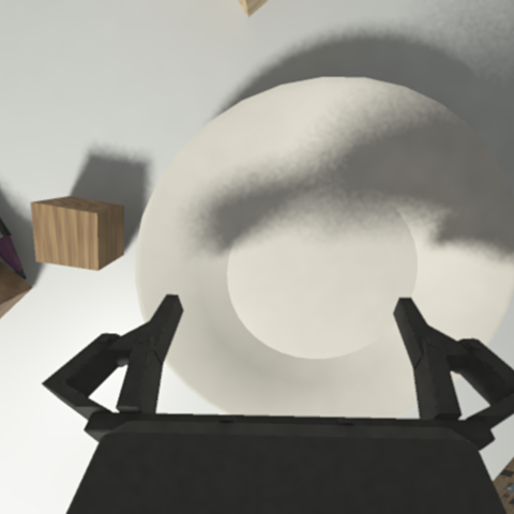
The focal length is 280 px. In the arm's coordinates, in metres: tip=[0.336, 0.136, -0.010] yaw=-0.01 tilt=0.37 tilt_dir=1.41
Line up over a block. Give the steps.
Block: pixel (77, 232)
Where the gripper would land: (284, 278)
Offset right in the picture ≈ -0.097 m
Offset up in the picture ≈ 0.033 m
Picture right, in the arm's axes = (cos(yaw), sin(yaw)) = (cos(-0.01), sin(-0.01)) = (1.000, -0.010)
Picture up, in the arm's axes = (-sin(yaw), cos(yaw)) = (0.010, 1.000)
Move = offset right × picture right + offset up × picture up = -0.097 × (1.000, -0.010) + 0.033 × (0.010, 1.000) = (-0.097, 0.034) m
Target = tip + move = (0.336, 0.136) + (-0.097, 0.034) = (0.239, 0.170) m
Length of the move = √((-0.097)² + 0.034²) = 0.103 m
Lined up before moving (within 0.02 m)? 0.103 ≥ 0.02, so no
